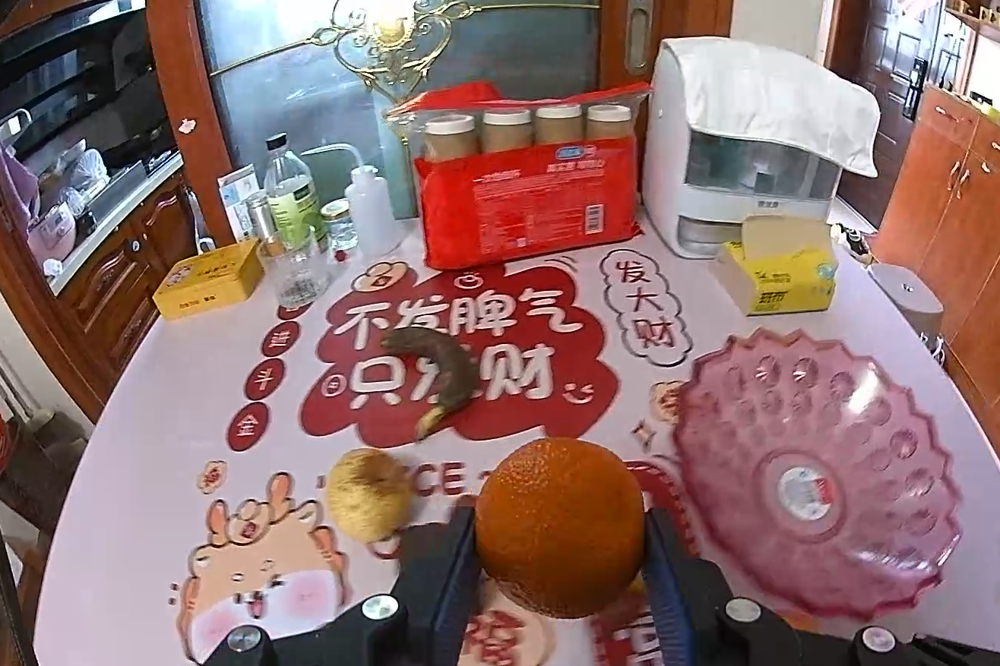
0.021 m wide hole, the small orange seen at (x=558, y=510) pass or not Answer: no
